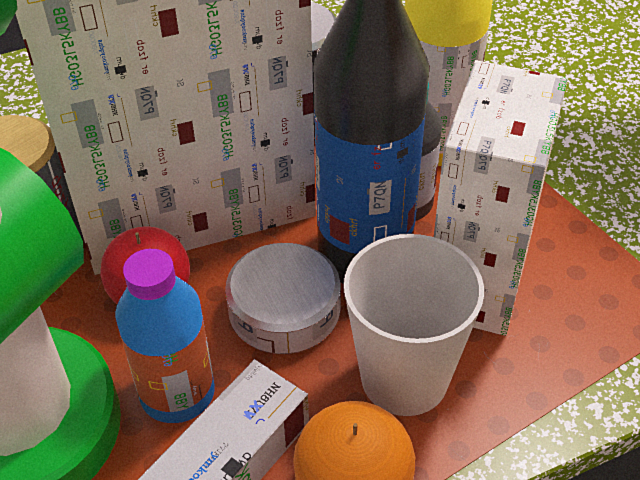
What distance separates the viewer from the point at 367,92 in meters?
0.58

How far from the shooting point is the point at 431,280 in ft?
2.09

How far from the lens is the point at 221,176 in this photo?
0.71 meters

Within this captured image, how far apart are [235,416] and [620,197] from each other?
0.39m

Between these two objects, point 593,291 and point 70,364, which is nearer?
point 70,364

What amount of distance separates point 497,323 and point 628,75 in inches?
13.78

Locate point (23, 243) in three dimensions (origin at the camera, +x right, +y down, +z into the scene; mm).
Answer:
(-157, 2, 493)

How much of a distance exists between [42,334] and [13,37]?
6.605 ft

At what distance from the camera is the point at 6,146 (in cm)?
67.5

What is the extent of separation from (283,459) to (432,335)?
138 millimetres

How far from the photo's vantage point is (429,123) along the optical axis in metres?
0.71

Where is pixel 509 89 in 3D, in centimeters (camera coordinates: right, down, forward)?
(12.5, -9.9, 61.0)

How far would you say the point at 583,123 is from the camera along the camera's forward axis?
2.794 feet

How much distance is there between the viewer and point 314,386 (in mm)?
664

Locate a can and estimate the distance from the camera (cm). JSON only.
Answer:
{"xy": [283, 298], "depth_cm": 67.3}

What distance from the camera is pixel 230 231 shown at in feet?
2.47

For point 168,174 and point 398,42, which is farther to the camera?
point 168,174

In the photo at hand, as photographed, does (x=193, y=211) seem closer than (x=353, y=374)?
No

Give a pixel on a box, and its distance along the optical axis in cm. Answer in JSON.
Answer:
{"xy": [497, 177], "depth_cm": 58.0}
